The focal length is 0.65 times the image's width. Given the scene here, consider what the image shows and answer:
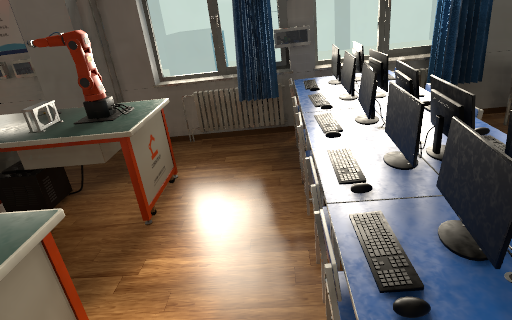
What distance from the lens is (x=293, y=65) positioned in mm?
4358

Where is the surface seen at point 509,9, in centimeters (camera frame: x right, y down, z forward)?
(299.3, -177.7, 397.2)

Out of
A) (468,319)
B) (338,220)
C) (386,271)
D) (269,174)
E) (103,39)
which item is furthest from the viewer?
(103,39)

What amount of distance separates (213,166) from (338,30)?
1007.7cm

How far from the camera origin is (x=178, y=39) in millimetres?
9936

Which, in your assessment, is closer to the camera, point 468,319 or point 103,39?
point 468,319

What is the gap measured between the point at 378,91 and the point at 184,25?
11.026 m

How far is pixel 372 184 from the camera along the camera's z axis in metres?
1.681

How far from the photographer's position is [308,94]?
348.0 centimetres

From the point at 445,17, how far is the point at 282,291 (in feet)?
11.839

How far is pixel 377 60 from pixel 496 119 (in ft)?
7.883

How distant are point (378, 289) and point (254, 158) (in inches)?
117.76

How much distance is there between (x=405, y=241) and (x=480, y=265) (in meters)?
0.241

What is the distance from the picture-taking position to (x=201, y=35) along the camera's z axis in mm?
9858

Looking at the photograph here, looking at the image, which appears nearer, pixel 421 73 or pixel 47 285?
pixel 47 285

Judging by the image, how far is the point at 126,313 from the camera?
207.0 cm

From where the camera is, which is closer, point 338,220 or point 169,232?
point 338,220

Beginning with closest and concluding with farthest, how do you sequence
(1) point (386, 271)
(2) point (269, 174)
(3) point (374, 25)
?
(1) point (386, 271)
(2) point (269, 174)
(3) point (374, 25)

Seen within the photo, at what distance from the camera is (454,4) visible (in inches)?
149.86

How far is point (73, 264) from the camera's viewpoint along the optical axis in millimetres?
2564

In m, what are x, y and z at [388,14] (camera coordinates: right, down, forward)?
(1.661, -1.824, 4.218)

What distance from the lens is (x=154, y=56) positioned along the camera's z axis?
4594 mm

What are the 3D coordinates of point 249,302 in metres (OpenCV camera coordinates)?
(-0.039, 0.864, 2.041)
